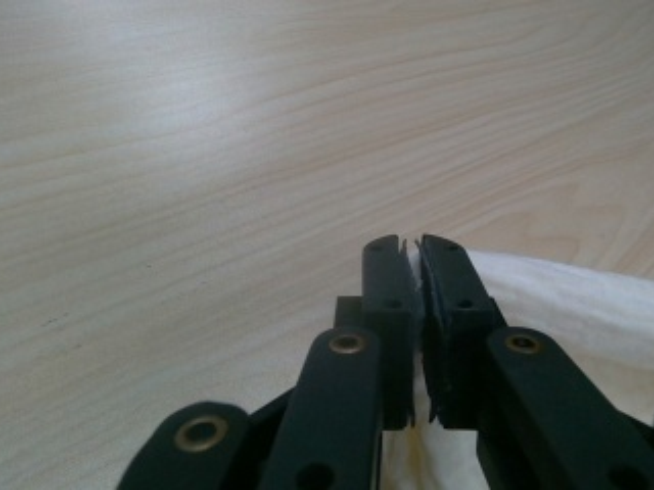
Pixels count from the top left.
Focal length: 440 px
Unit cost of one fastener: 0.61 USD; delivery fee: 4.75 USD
### is the cloth @ 650,317 more distant from the lens than the spot at pixel 403,384
Write 1 for yes and 0 for no.
1

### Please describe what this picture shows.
The picture shows a dark robotic gripper above a light wood-grain surface, with a white, fabric-like item partly visible beneath and behind it.

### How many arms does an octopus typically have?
An octopus typically has eight arms.

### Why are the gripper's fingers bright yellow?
The gripper's fingers are not bright yellow; they are black or very dark in colour.

### how far is the spot at pixel 403,384 from the cloth @ 650,317 in real life
13.0 centimeters

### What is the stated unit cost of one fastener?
The stated unit cost of one fastener is 0.61 USD.

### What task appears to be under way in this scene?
The gripper appears to be handling or approaching a white, cloth-like item on the wooden surface, although the exact task is not clear.

